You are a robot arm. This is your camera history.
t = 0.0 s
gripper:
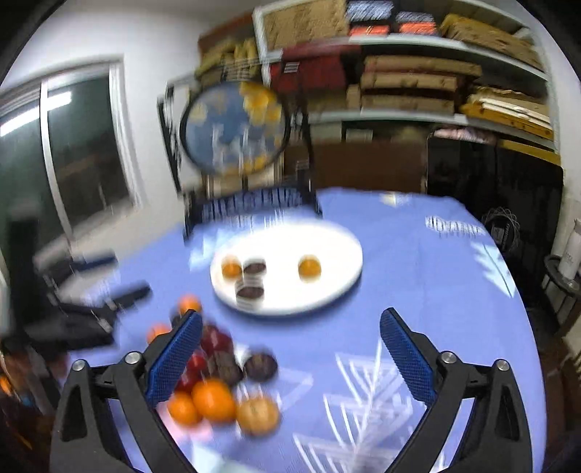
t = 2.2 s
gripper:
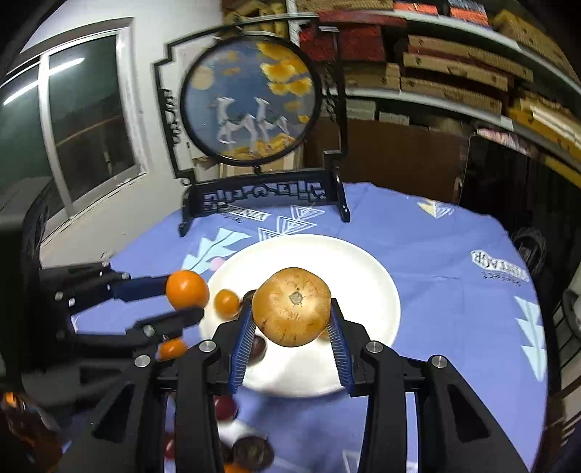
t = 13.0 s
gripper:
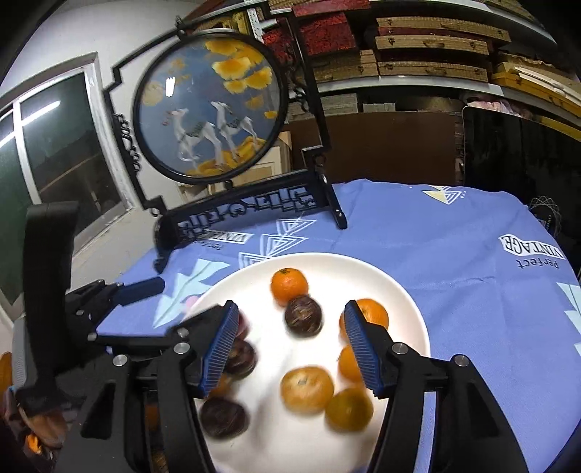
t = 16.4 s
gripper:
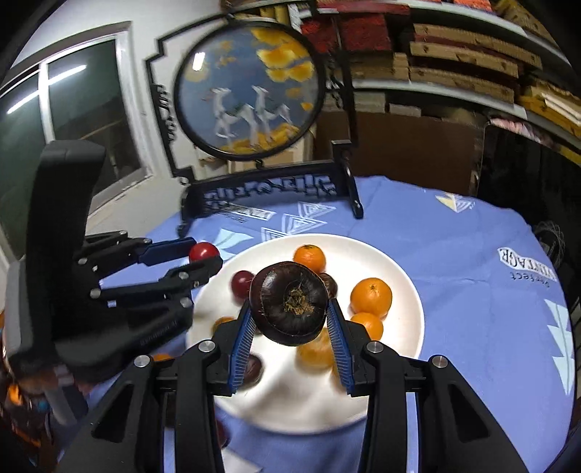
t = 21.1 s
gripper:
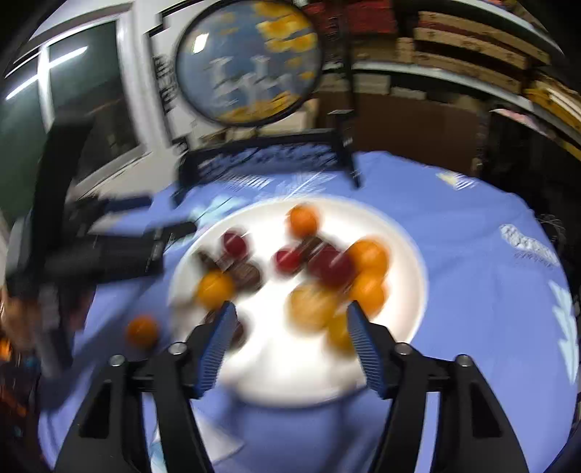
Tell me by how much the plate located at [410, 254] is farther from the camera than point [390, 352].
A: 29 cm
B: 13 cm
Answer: B: 13 cm
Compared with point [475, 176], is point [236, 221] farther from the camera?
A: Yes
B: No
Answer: B: No
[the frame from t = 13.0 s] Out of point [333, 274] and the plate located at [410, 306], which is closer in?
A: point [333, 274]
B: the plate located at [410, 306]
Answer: B: the plate located at [410, 306]
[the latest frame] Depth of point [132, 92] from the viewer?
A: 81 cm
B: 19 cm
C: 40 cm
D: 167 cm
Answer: A: 81 cm
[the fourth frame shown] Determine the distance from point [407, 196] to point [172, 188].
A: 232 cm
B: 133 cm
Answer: B: 133 cm
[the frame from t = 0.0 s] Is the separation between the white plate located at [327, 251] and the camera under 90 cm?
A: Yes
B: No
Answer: A: Yes
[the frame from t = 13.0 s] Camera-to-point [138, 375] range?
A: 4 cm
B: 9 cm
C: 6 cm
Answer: C: 6 cm
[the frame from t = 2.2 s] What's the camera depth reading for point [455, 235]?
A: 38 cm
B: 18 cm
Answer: A: 38 cm
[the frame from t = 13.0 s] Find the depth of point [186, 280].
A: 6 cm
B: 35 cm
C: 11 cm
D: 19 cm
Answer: B: 35 cm
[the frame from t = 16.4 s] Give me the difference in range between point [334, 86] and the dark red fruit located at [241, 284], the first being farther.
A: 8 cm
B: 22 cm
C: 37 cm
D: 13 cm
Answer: A: 8 cm
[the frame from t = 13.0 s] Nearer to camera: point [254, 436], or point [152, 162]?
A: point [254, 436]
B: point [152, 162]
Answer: A: point [254, 436]
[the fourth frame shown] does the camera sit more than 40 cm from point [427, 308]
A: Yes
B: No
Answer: B: No
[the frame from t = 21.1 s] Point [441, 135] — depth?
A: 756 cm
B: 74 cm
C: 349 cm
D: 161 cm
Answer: B: 74 cm
